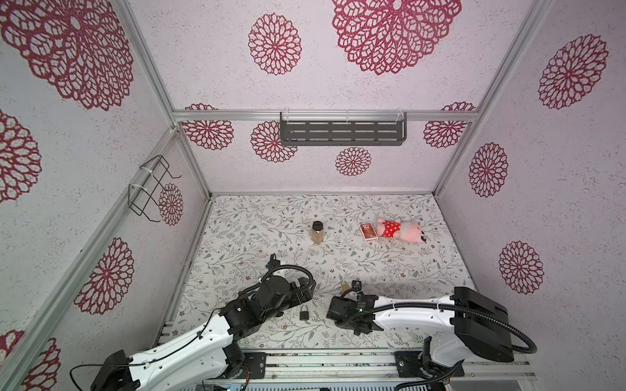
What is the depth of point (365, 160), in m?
1.149
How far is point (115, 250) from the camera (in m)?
0.697
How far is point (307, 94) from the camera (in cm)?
90.3
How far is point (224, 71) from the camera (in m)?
0.843
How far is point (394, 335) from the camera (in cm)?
81.4
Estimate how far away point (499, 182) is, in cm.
87.8
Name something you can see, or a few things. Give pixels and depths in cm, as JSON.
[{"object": "red playing card box", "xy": [367, 229], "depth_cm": 107.1}, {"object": "pink plush toy", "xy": [410, 232], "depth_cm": 100.8}]
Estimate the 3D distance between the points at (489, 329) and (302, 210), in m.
0.856
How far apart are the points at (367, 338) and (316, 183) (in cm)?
74.1
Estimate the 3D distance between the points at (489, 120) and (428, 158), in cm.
26.4
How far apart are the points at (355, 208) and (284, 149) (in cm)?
43.3
